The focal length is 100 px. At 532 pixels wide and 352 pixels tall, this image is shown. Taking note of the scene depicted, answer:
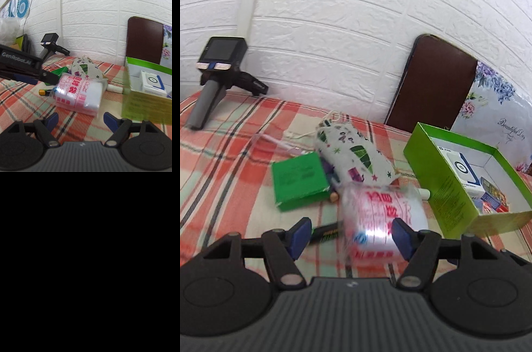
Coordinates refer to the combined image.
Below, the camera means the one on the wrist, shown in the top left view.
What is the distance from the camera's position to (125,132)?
0.224 feet

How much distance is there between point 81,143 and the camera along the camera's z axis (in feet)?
0.18

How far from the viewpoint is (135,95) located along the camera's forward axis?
0.14 meters

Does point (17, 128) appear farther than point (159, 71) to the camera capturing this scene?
No

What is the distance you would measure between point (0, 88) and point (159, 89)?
0.49m

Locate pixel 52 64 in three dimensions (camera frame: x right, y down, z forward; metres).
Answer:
(-0.131, -0.086, 0.368)

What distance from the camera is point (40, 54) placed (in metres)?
0.43

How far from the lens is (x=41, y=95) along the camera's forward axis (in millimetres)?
231

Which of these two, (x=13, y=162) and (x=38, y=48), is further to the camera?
(x=38, y=48)

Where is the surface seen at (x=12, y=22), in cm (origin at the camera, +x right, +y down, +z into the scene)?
(-51.8, -47.2, 44.4)

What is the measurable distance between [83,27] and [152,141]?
0.53 metres

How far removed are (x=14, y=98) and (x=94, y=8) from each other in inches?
19.65

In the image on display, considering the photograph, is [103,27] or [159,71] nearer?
[159,71]

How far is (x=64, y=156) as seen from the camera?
0.137 ft

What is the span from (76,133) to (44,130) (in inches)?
3.81

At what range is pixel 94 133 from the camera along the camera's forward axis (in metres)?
0.15

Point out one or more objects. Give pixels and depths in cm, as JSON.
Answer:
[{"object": "battery", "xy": [44, 92], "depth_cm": 22.8}, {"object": "white tube", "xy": [114, 89], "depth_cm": 24.2}, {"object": "green open box", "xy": [145, 104], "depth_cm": 14.4}, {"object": "patterned pouch", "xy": [86, 69], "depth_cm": 27.2}, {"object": "white-and-blue box", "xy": [152, 83], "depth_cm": 22.4}]

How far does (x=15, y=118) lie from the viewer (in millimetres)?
163
